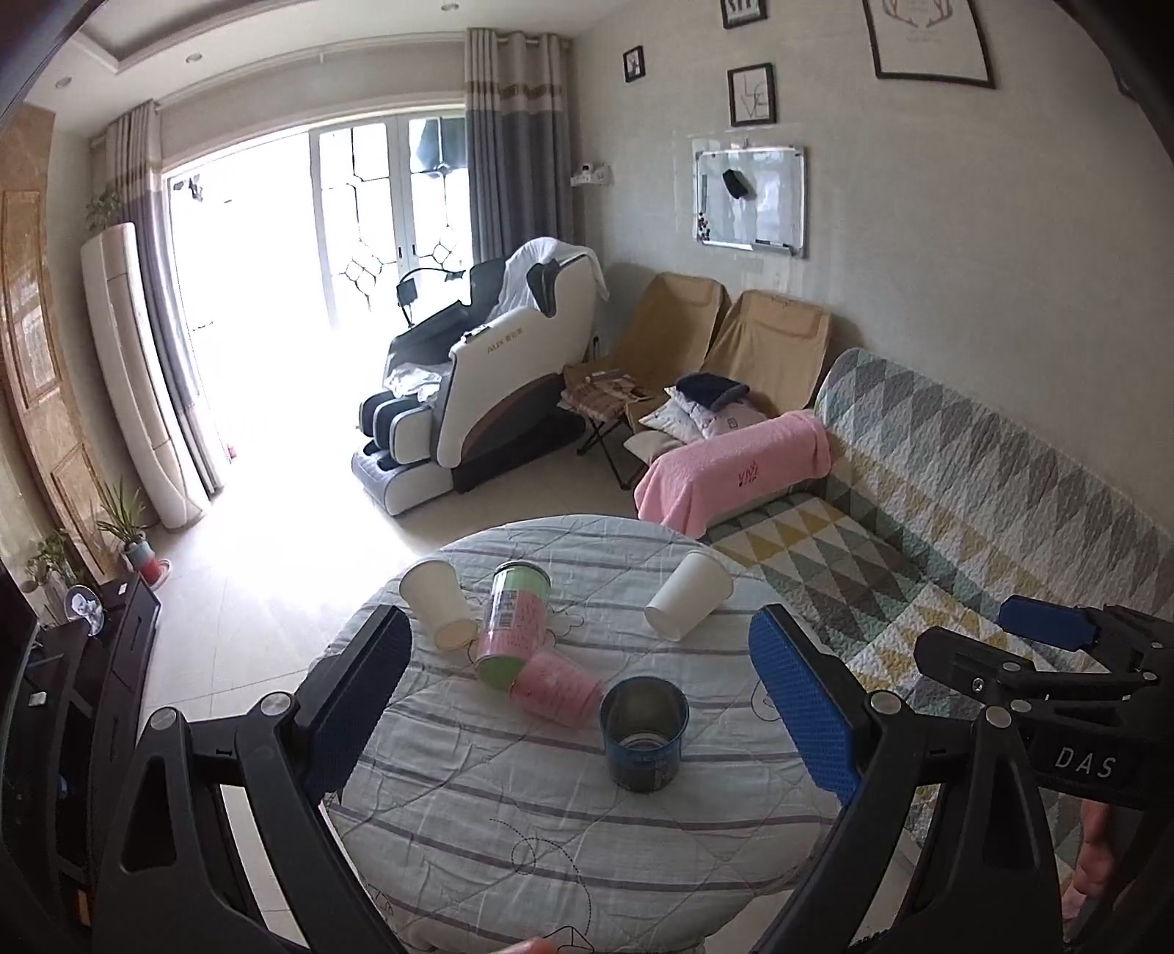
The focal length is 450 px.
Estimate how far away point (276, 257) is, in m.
2.126
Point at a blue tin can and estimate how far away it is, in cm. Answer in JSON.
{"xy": [646, 710], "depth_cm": 34.2}
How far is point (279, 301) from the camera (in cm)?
227.0
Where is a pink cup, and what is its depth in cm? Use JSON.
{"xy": [556, 690], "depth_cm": 37.2}
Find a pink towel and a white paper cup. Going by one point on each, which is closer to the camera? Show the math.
Pink towel: at (698, 481), depth ~ 105.1 cm
White paper cup: at (698, 588), depth ~ 46.8 cm
Comparison: 46.8 < 105.1
Closer to the camera: white paper cup
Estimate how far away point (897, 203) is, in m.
0.931
